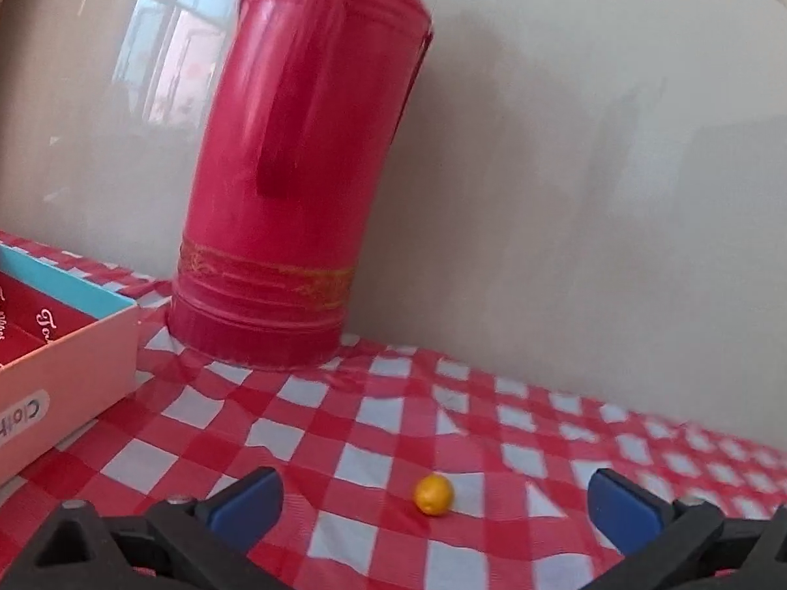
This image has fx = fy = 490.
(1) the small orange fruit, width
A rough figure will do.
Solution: Approx. 22 mm
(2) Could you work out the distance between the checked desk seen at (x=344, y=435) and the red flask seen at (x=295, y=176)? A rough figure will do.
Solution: Approx. 173 mm
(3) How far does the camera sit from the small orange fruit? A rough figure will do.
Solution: Approx. 248 mm
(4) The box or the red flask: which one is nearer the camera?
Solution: The box
